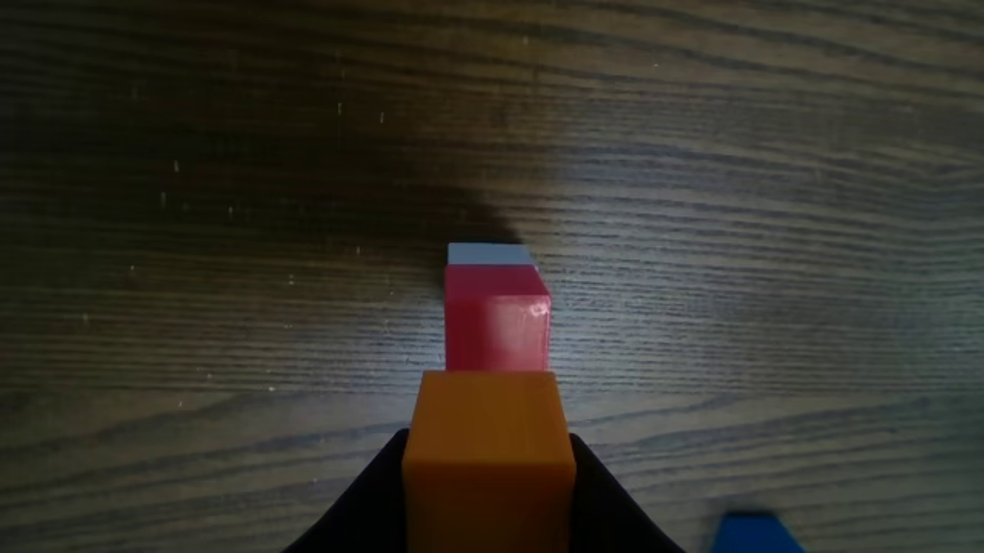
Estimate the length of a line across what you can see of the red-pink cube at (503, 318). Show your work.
Real size ≈ 2.5 cm
Opposite edges: (445, 318), (548, 318)
Apparent size = 548 - 445 = 103 px
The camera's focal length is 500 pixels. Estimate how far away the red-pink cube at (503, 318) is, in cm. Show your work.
Distance from the camera = focal length × real size / apparent size = 500 × 2.5 / 103 = 12.1 cm
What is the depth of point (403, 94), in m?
0.152
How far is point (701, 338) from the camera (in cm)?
18.3
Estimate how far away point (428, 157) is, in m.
0.158
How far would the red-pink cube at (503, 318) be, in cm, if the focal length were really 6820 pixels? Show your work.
Distance from the camera = focal length × real size / apparent size = 6820 × 2.5 / 103 = 165.5 cm
